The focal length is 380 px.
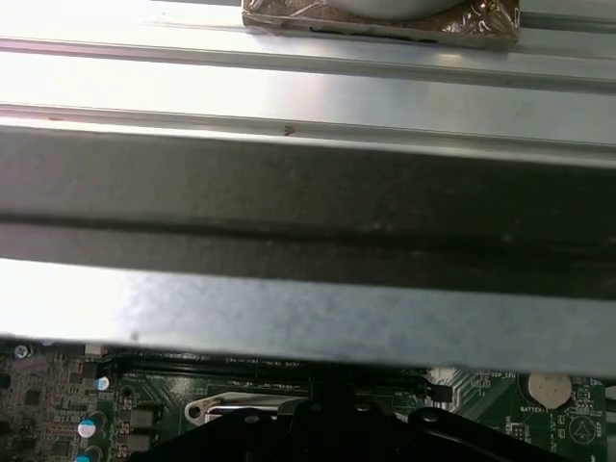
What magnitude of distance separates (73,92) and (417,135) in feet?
0.65

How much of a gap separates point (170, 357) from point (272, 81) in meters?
0.16

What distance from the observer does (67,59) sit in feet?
0.72

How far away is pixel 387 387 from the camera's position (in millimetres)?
176

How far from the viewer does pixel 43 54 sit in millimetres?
220

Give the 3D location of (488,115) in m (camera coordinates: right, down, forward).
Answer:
(0.106, -0.069, 0.220)

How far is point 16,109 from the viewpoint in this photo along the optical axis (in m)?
0.21

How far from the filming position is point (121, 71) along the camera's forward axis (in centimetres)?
22.0

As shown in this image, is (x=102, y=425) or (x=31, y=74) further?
(x=31, y=74)

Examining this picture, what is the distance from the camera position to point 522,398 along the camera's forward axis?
0.18m

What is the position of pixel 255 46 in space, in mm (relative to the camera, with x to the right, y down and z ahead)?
(-29, -110, 222)

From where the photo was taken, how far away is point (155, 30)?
223mm

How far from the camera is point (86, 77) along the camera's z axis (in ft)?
0.72

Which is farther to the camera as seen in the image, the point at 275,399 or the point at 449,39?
the point at 449,39

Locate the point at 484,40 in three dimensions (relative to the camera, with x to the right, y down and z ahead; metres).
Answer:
(0.104, -0.113, 0.219)

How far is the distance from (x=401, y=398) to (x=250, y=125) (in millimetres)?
164

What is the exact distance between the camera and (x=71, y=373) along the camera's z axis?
174 millimetres

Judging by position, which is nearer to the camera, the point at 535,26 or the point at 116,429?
the point at 116,429

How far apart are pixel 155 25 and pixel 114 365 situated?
0.624 feet

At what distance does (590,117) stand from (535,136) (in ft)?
0.12

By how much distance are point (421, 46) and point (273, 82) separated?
0.294 ft
